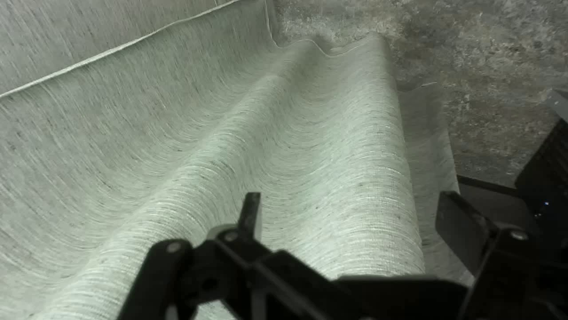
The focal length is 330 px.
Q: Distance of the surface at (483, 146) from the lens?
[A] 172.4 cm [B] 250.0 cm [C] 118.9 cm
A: [C]
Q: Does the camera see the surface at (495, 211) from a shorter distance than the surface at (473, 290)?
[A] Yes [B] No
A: [B]
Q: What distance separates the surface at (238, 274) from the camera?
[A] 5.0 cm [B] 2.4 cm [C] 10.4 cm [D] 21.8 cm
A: [C]
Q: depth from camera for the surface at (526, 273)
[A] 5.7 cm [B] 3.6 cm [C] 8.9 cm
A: [C]
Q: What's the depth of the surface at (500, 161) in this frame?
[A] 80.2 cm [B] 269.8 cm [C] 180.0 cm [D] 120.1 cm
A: [D]
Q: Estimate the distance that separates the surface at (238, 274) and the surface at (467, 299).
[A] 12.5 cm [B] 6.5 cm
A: [B]
